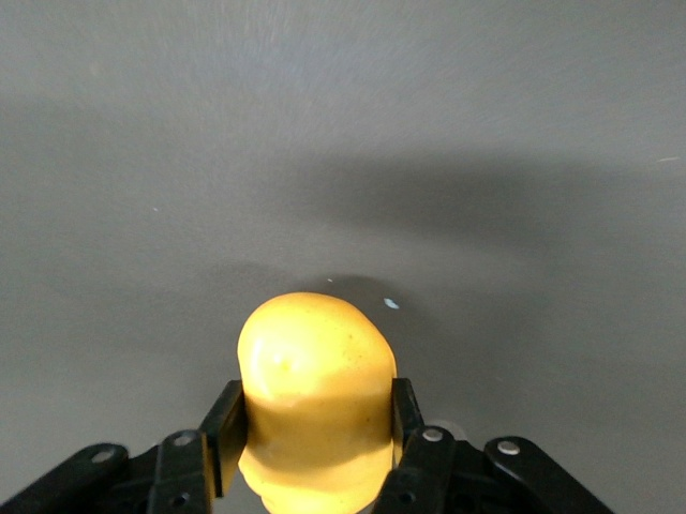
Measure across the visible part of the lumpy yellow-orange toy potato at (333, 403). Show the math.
Physical size ≈ 5.0 cm
Endpoints: (245, 403), (390, 403)
Apparent size = 390 − 245 = 145 px
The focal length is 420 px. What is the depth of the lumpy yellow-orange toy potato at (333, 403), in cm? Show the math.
Distance from the camera = focal length × physical size / apparent size = 420 × 5.0 / 145 = 14.5 cm
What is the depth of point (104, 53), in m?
0.166
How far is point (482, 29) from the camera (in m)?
0.151
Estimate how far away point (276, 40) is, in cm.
15.9
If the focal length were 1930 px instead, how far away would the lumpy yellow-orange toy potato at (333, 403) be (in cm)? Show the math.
Distance from the camera = focal length × physical size / apparent size = 1930 × 5.0 / 145 = 66.6 cm
